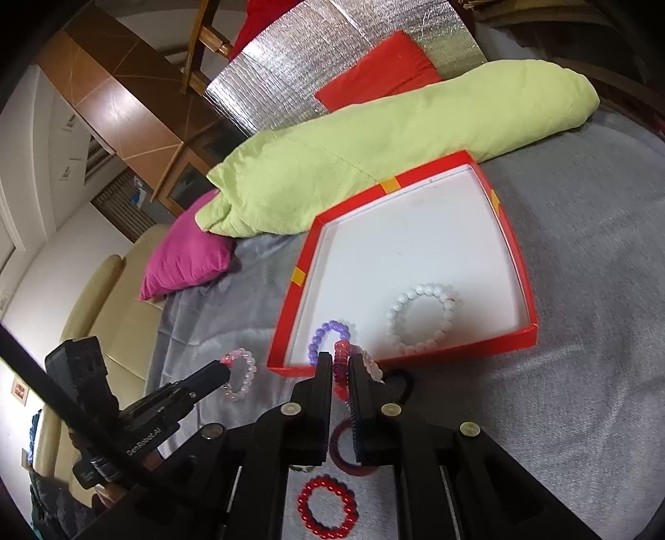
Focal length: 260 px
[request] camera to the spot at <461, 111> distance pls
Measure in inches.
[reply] 9.9 in
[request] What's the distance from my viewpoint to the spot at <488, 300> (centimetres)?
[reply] 17.9 cm
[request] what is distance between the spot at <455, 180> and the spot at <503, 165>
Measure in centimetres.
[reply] 7.5 cm
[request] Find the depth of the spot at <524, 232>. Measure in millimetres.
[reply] 191 mm
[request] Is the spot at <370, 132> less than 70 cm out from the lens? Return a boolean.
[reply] true
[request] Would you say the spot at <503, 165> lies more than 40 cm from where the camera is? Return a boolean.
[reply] false
